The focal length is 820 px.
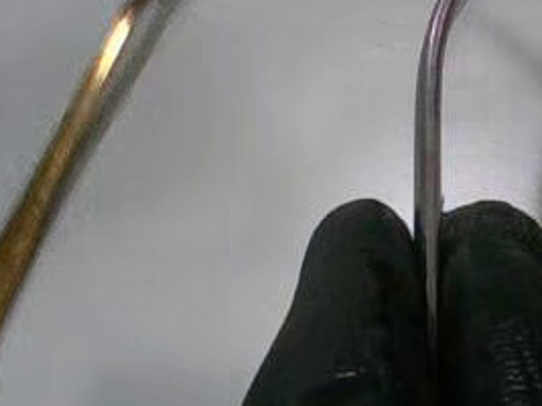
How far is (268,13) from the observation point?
0.574ft

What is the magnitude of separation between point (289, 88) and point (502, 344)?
10.1 cm

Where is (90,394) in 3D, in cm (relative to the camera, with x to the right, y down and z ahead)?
(-2.9, 3.1, 13.9)

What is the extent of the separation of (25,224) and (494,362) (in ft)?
0.386

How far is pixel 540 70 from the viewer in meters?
0.142

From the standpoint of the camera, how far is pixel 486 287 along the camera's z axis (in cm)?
7.6

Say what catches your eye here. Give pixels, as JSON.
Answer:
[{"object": "fork", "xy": [431, 86]}]

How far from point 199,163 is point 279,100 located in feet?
0.064

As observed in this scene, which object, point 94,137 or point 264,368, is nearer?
point 264,368

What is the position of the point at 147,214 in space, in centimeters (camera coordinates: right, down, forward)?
(-2.3, 0.2, 15.8)

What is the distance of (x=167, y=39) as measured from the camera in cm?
18.3

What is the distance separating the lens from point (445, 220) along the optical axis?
0.363 ft

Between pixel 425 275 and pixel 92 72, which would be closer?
pixel 425 275

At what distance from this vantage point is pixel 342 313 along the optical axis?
72 mm

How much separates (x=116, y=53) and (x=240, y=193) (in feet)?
0.179

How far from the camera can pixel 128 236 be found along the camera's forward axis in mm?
156

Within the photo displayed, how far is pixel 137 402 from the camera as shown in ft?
0.445
